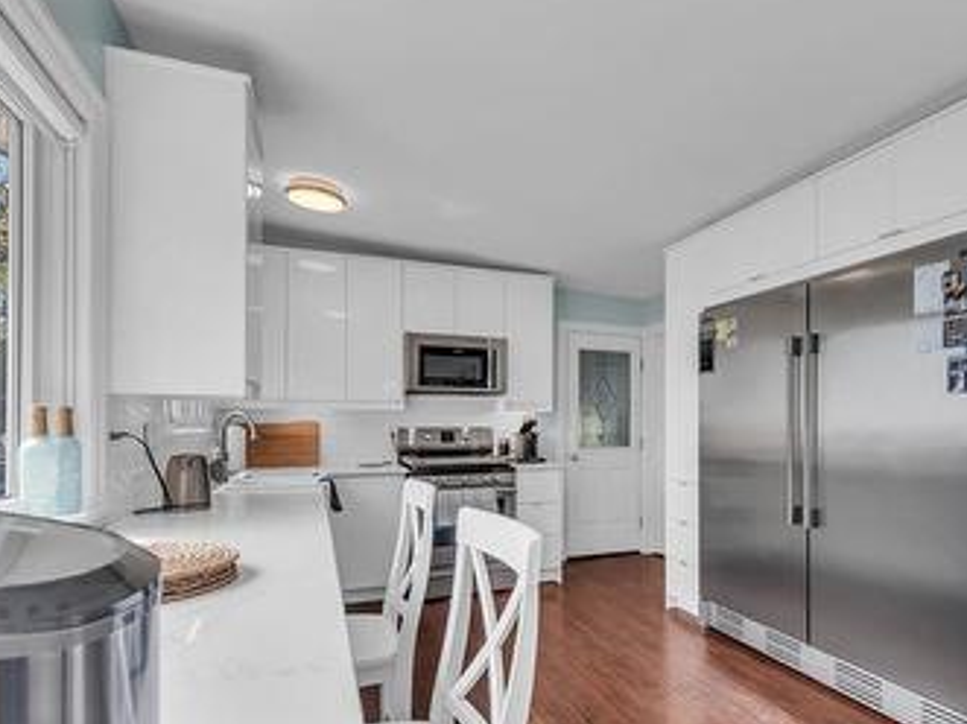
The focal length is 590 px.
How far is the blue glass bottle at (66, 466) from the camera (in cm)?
138.7
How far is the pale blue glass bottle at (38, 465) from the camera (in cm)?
134.7
